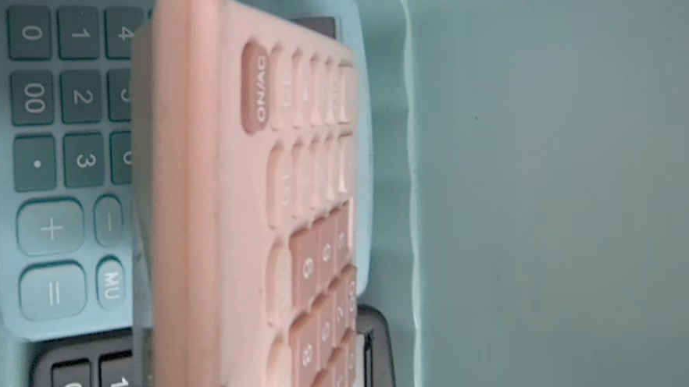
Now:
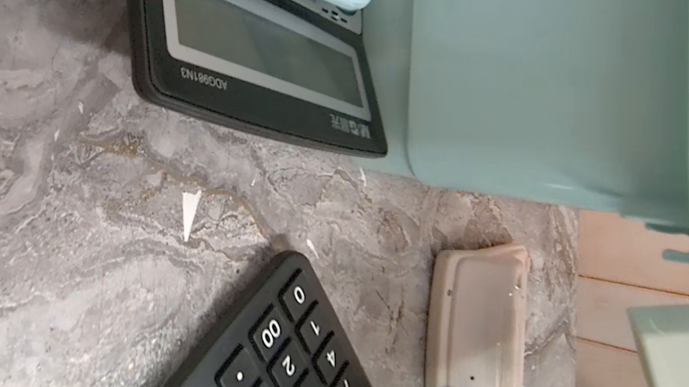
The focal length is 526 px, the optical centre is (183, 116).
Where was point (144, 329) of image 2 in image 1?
out of view
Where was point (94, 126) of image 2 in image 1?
out of view
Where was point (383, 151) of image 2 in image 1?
out of view
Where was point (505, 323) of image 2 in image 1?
out of view
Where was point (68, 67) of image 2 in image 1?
out of view
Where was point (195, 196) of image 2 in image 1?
out of view
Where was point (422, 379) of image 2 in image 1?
out of view
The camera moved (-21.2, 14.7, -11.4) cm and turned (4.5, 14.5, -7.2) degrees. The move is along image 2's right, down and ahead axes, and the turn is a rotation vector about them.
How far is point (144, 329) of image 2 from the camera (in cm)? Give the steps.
In image 1: out of view, so can't triangulate
Depth ≈ 19.4 cm
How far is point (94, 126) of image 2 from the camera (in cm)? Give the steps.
In image 1: out of view, so can't triangulate
Depth ≈ 17.9 cm
